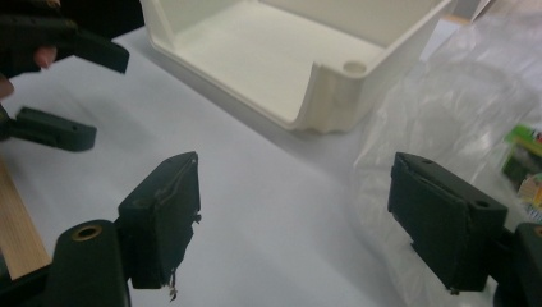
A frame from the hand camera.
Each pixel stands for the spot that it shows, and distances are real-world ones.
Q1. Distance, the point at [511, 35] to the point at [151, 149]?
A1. 32.4 cm.

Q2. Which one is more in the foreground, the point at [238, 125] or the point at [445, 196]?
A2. The point at [445, 196].

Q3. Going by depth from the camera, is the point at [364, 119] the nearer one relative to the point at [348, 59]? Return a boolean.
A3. True

